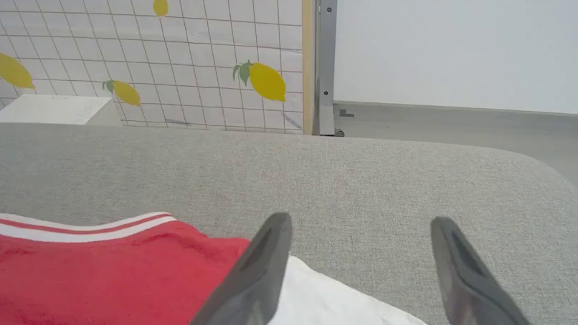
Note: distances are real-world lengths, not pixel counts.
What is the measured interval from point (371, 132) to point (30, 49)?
32.95 inches

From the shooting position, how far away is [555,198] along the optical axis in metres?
0.30

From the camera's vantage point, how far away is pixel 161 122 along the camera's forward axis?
0.95 meters

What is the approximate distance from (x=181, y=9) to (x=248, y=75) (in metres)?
0.18

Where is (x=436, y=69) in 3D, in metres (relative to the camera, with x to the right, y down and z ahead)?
(0.419, -0.265, 0.973)

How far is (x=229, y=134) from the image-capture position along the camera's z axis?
39.4 cm

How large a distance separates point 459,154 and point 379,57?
0.69m

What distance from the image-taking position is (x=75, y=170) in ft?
1.08

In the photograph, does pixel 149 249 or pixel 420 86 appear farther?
pixel 420 86

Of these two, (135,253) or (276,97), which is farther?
(276,97)

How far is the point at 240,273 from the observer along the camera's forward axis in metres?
0.08

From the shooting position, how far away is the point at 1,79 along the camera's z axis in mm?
928

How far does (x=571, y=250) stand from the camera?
247 mm

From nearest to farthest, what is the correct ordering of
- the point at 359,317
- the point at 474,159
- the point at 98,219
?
the point at 359,317, the point at 98,219, the point at 474,159

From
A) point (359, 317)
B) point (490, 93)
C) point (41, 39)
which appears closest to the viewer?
point (359, 317)

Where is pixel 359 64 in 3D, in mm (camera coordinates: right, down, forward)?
(201, -274, 993)

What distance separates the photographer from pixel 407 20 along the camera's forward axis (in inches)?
35.88

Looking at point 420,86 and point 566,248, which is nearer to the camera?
point 566,248

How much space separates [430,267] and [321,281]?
0.08 m

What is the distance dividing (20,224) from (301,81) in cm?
64.9

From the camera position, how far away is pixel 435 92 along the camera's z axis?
1.01m

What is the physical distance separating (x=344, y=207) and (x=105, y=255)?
6.60 inches

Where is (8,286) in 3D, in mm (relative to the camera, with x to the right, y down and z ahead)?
(-164, 74, 228)
